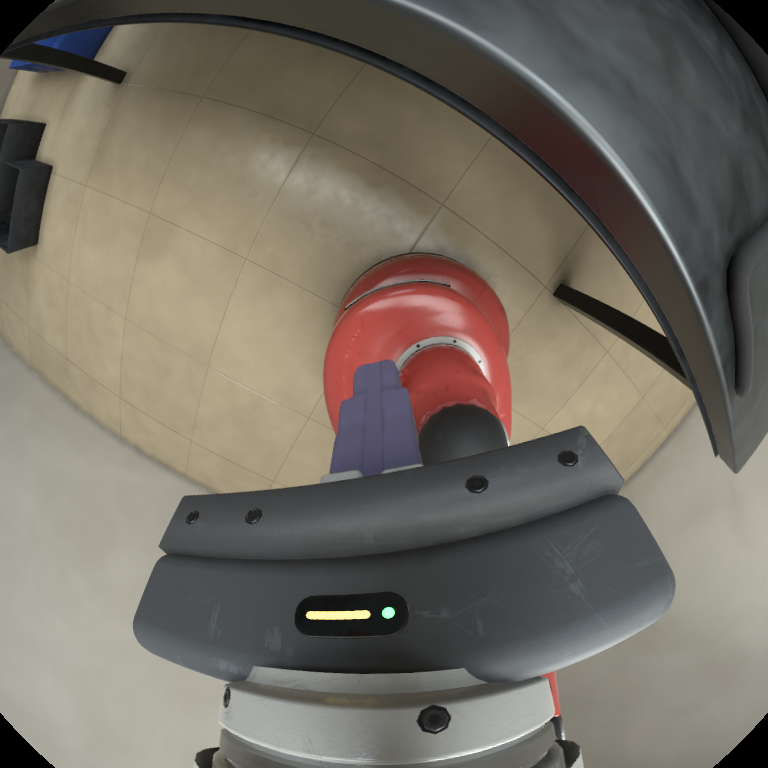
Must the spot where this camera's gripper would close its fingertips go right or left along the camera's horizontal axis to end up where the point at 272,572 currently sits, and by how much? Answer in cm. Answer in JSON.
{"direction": "left", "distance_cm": 1.9}

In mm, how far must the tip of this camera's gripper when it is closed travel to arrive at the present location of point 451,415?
206

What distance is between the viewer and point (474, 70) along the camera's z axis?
8.3cm

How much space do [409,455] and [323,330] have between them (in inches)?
32.79

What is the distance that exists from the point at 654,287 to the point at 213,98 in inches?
42.21

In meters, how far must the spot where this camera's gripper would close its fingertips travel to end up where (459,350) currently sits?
0.334

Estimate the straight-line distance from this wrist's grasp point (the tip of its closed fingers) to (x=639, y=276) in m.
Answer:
0.220

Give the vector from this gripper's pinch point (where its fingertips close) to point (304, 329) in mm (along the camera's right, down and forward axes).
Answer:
(-234, -160, 722)

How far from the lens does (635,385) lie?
100.2 cm

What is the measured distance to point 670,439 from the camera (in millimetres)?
1157

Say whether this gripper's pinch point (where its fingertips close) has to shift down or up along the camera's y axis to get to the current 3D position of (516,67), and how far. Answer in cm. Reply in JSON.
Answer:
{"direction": "up", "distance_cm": 13.2}

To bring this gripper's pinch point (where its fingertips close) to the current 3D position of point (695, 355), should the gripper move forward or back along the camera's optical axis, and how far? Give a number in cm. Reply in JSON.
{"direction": "forward", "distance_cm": 2.1}

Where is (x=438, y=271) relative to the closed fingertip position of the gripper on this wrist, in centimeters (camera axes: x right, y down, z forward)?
(12.4, -25.0, 49.1)

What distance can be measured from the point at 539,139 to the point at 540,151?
13 mm

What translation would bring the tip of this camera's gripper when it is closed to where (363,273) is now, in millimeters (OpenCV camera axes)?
(-51, -284, 602)

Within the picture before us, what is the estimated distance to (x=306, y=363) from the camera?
0.931 m

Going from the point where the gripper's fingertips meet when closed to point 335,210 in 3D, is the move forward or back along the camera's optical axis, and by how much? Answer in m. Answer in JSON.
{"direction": "forward", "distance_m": 0.556}

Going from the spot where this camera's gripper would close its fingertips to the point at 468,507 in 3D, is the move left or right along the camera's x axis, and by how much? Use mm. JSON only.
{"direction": "right", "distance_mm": 18}

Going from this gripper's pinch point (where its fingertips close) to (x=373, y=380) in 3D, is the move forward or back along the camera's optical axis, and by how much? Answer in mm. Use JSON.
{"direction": "back", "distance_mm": 21}

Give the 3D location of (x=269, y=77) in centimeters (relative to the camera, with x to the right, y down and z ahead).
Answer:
(-31.4, -84.0, 48.7)
